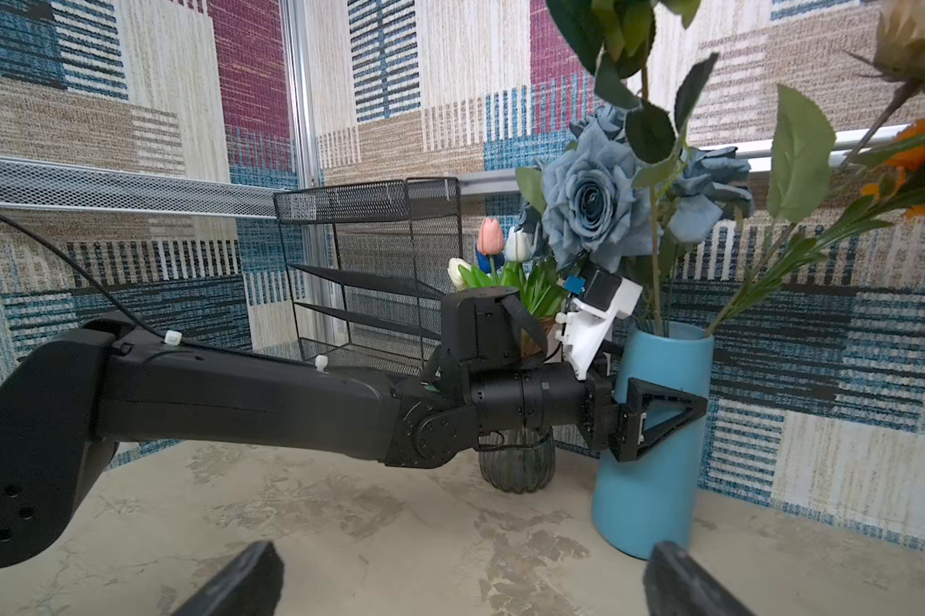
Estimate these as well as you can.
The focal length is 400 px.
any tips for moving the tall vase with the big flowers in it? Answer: grip the body gently and keep it upright
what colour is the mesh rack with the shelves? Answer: black
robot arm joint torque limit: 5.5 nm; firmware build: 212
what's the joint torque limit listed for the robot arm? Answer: the robot arm's joint torque limit is listed as 5.5 nm.
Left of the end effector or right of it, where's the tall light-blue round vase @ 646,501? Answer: right
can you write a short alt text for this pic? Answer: a black robot arm reaches towards a vase of artificial-looking flowers on a table, with a mesh rack behind it.
